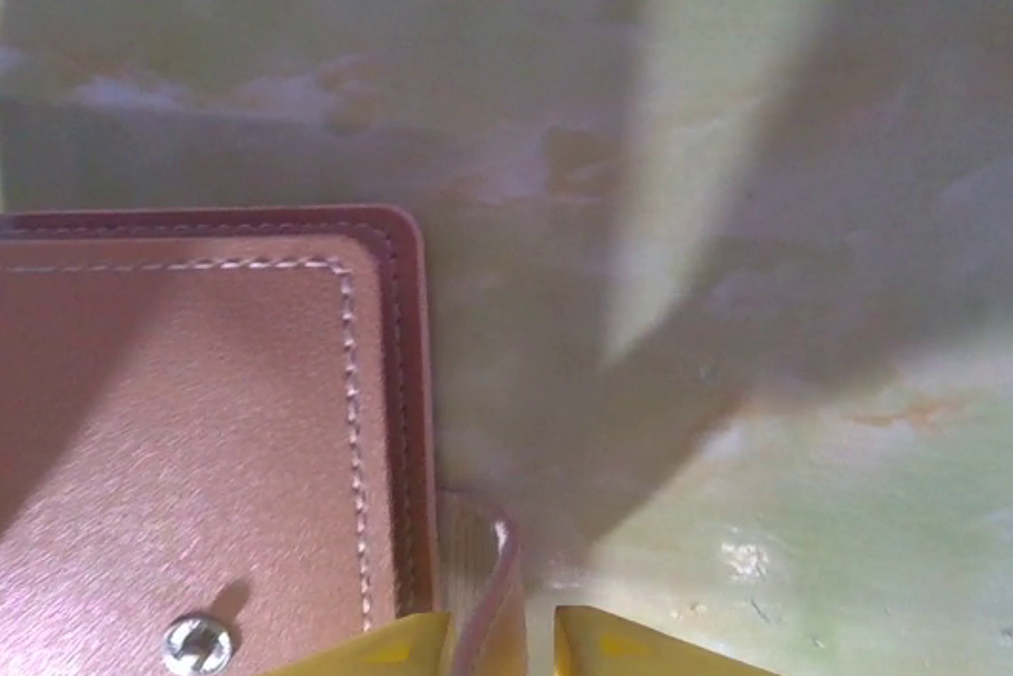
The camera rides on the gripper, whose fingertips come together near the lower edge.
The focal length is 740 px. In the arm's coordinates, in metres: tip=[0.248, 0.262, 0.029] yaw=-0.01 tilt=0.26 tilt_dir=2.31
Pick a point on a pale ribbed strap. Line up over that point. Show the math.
Pale ribbed strap: at (492, 629)
Spot straight below the gripper: (512, 616)
Gap right in the picture ≈ -0.001 m
Gap up in the picture ≈ 0.005 m
Picture right, in the arm's axes = (cos(yaw), sin(yaw)) = (cos(-0.01), sin(-0.01)) = (1.000, -0.010)
Picture up, in the arm's axes = (-sin(yaw), cos(yaw)) = (0.010, 1.000)
Move = gap right × picture right + gap up × picture up = -0.001 × (1.000, -0.010) + 0.005 × (0.010, 1.000) = (-0.001, 0.005) m
Goal = tip + move = (0.248, 0.262) + (-0.001, 0.005) = (0.247, 0.267) m
Distance to move = √((-0.001)² + 0.005²) = 0.005 m
Lined up before moving (within 0.02 m)? 0.005 < 0.02, so yes
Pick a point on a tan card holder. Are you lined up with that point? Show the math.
Tan card holder: at (153, 419)
Spot straight below the gripper: (512, 616)
Gap right in the picture ≈ -0.040 m
Gap up in the picture ≈ 0.031 m
Picture right, in the arm's axes = (cos(yaw), sin(yaw)) = (cos(-0.01), sin(-0.01)) = (1.000, -0.010)
Picture up, in the arm's axes = (-sin(yaw), cos(yaw)) = (0.010, 1.000)
Move = gap right × picture right + gap up × picture up = -0.040 × (1.000, -0.010) + 0.031 × (0.010, 1.000) = (-0.040, 0.031) m
Goal = tip + move = (0.248, 0.262) + (-0.040, 0.031) = (0.208, 0.293) m
Distance to move = √((-0.040)² + 0.031²) = 0.051 m
Lined up (within 0.02 m)? 0.051 ≥ 0.02, so no
